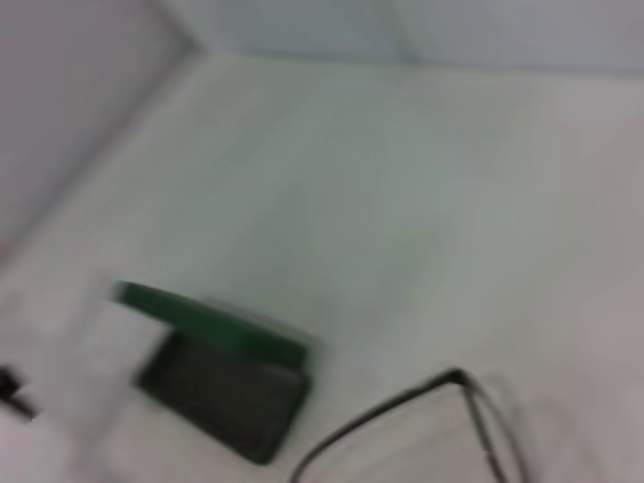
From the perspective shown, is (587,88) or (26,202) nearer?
(587,88)

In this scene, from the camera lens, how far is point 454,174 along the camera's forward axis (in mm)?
493

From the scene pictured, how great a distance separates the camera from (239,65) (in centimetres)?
83.4

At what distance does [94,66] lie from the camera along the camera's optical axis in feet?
2.653

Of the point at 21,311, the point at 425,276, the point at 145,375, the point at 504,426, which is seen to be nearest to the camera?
the point at 504,426

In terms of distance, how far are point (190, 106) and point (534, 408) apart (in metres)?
0.645

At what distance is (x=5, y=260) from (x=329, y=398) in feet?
1.875

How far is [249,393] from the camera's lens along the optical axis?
1.523 ft

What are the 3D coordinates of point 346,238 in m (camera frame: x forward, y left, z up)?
(0.516, -0.015, 0.004)

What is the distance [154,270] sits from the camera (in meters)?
0.651

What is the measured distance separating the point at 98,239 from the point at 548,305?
0.566 meters

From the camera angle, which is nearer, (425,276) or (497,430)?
(497,430)

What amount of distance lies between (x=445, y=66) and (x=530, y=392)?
34.6 cm

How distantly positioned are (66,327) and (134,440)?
0.703 feet

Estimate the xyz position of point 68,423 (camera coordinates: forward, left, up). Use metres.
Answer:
(0.574, 0.242, -0.168)

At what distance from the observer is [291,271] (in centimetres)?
53.1

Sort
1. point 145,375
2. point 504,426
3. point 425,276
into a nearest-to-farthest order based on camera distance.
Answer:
1. point 504,426
2. point 425,276
3. point 145,375

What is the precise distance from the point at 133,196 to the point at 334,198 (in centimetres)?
33.4

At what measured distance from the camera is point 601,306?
0.360 m

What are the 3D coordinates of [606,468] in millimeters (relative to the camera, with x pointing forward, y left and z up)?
(311, -140, -114)

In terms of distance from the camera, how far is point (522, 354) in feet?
1.208

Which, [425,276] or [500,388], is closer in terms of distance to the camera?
[500,388]

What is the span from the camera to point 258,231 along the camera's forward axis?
594mm
